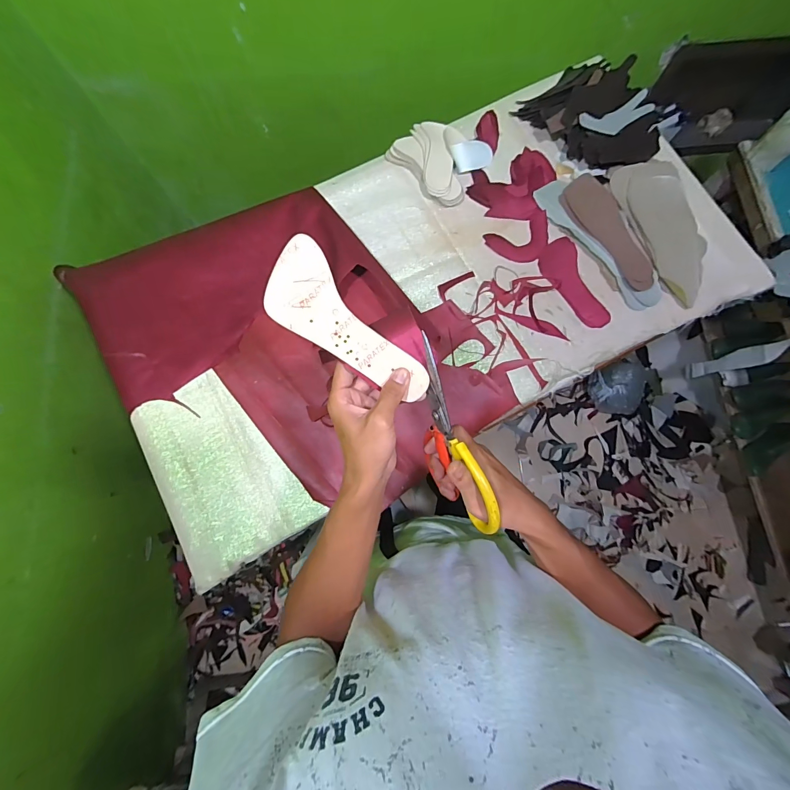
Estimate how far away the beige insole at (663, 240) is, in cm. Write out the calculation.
Edges: (617, 168), (693, 306)
True size across the view ≈ 30.8 cm
Size in the image = sqrt((693 - 617)^2 + (306 - 168)^2) = 158 px
Focal length ≈ 370 px
Depth = focal length * true size / size in the image = 370 * 30.8 / 158 = 72.1 cm
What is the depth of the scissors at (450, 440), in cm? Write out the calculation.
Edges: (421, 333), (494, 533)
True size across the view ≈ 21.6 cm
Size in the image = sqrt((494 - 421)^2 + (533 - 333)^2) = 213 px
Depth = focal length * true size / size in the image = 370 * 21.6 / 213 = 37.5 cm
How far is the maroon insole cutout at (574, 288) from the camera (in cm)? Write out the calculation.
Edges: (554, 240), (598, 328)
True size across the view ≈ 19.4 cm
Size in the image = sqrt((598 - 554)^2 + (328 - 240)^2) = 98 px
Depth = focal length * true size / size in the image = 370 * 19.4 / 98 = 73.2 cm
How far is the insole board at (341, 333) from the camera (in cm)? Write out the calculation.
Edges: (285, 244), (420, 399)
True size across the view ≈ 19.0 cm
Size in the image = sqrt((420 - 285)^2 + (399 - 244)^2) = 206 px
Depth = focal length * true size / size in the image = 370 * 19.0 / 206 = 34.1 cm
